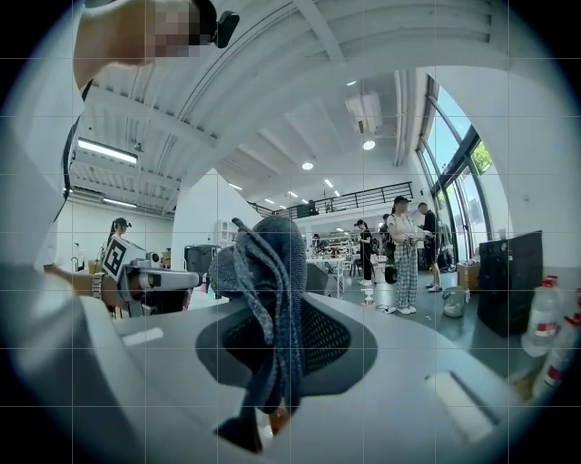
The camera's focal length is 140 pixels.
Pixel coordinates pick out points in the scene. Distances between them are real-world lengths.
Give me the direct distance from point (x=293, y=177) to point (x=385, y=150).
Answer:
5.28m
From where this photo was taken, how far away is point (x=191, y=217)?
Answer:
2.99m
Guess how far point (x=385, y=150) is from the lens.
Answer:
5.34m
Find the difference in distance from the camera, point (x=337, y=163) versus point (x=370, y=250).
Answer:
3.66m
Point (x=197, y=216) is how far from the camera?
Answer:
3.19m
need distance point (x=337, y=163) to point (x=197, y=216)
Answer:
7.03m
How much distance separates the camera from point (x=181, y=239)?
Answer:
2.64m
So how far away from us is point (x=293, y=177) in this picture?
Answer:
8.07m
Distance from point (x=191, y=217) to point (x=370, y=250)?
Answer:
4.62m
